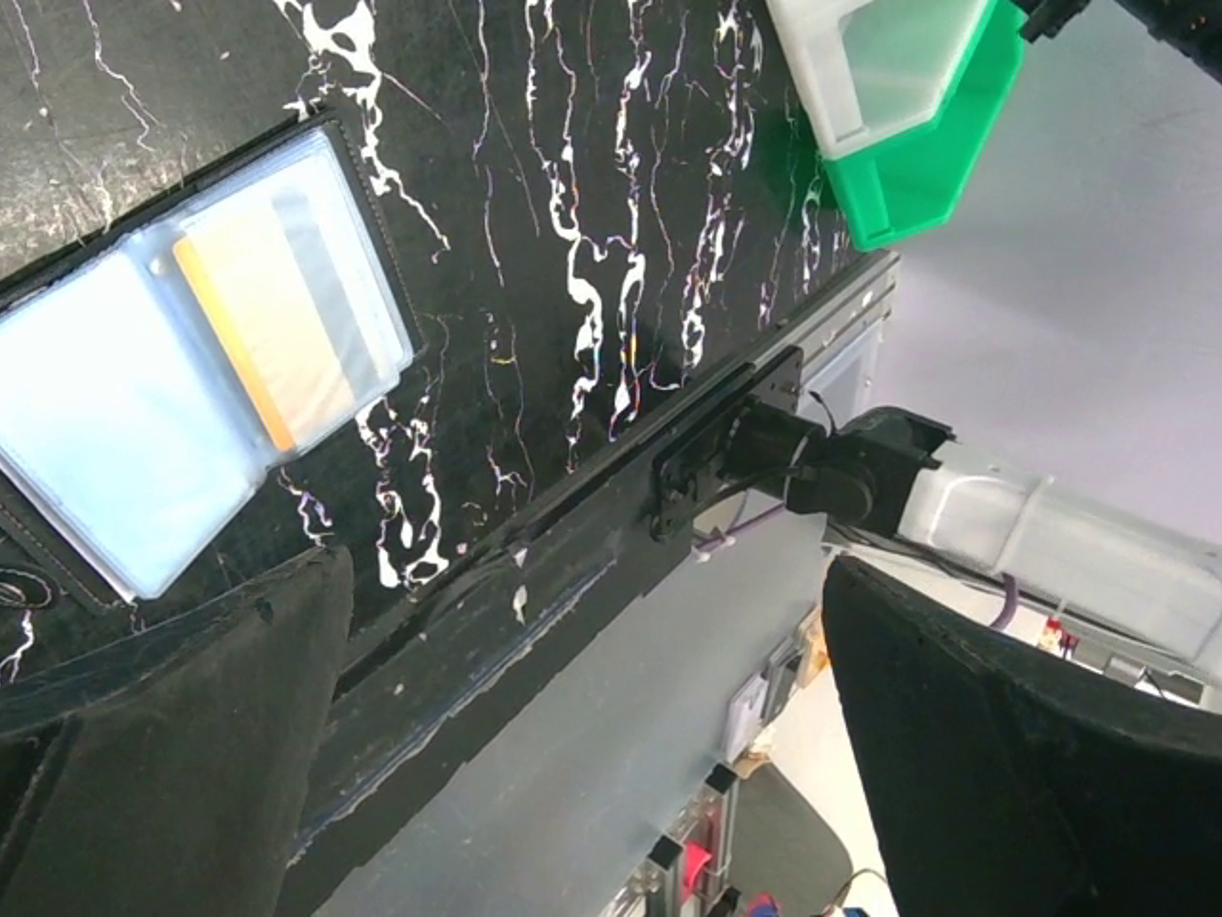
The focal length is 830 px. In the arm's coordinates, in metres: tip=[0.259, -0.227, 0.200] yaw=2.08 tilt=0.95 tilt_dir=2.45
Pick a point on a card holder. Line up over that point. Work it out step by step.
Card holder: pixel (107, 400)
Going straight down, the gripper lands at: (115, 329)
Gap right in the picture: about -0.009 m
Gap up in the picture: about -0.018 m
Picture right, in the arm's axes = (cos(yaw), sin(yaw)) = (cos(2.08), sin(2.08)) = (-0.487, 0.873)
Picture up, in the arm's axes = (-sin(yaw), cos(yaw)) = (-0.873, -0.487)
Move = gap right * picture right + gap up * picture up = -0.009 * (-0.487, 0.873) + (-0.018) * (-0.873, -0.487) = (0.020, 0.001) m
Goal = tip + move = (0.259, -0.227) + (0.020, 0.001) = (0.279, -0.226) m
Distance to move = sqrt(0.020^2 + 0.001^2) = 0.02002 m
Already lined up (within 0.02 m)? 0.02002 >= 0.02, so no
